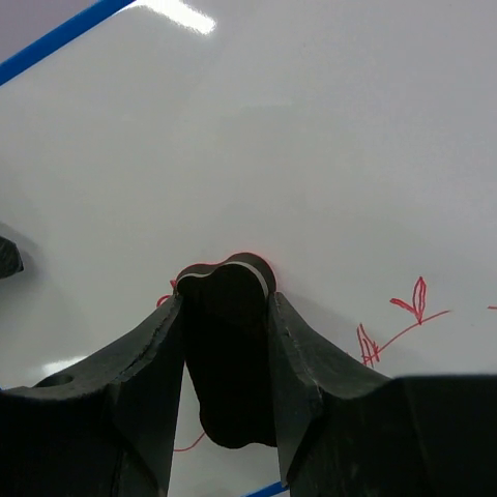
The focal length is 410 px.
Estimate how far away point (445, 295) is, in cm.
16.4
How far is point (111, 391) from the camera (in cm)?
6.6
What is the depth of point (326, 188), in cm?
15.9
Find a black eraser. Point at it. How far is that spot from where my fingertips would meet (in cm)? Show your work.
Where the fingertips would meet: pixel (227, 304), depth ≈ 14.9 cm
Black eraser: pixel (225, 361), depth ≈ 14.8 cm
Ahead = object depth - fingertip depth = 14.8 - 14.9 = -0.1 cm
Right of the fingertips ≈ -0.1 cm
Down from the fingertips ≈ 2.1 cm
Straight-line distance = √(ahead² + right² + down²) = √((-0.1)² + (-0.1)² + 2.1²) = 2.1 cm
